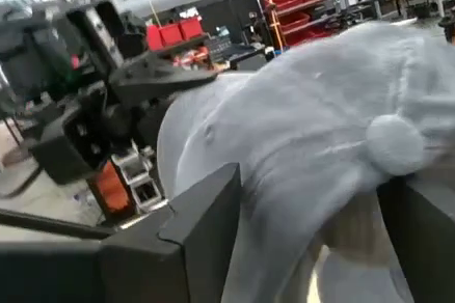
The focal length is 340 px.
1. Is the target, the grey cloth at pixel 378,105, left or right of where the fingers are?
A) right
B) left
A) right
